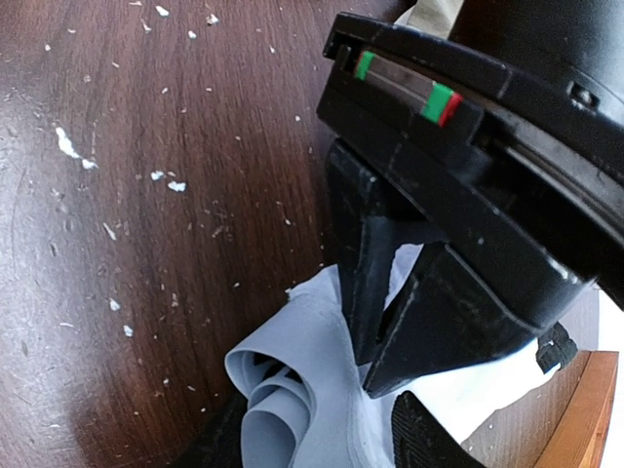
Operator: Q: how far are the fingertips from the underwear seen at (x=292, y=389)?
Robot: I estimate 15 millimetres.
